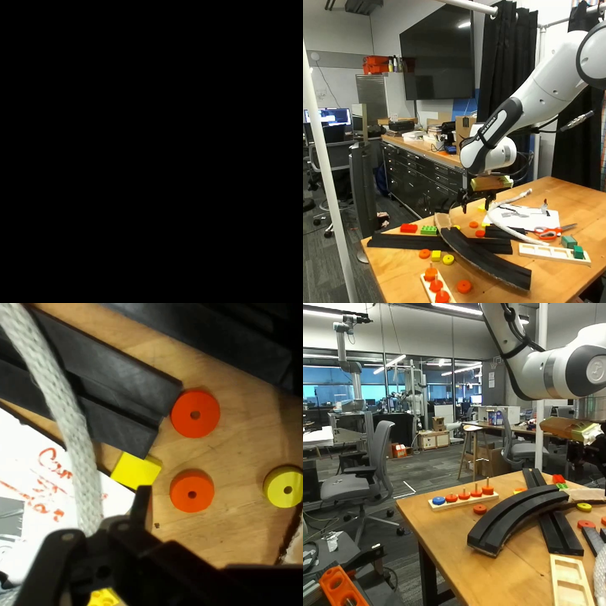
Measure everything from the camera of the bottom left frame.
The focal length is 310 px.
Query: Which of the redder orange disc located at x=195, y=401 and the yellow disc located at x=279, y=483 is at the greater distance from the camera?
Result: The yellow disc
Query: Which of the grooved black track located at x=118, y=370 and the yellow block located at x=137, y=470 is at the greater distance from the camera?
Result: The yellow block
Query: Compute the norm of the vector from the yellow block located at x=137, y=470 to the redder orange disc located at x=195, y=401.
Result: Approx. 6.9 centimeters
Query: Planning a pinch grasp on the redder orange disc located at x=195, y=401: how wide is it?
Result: Approx. 3.5 centimeters
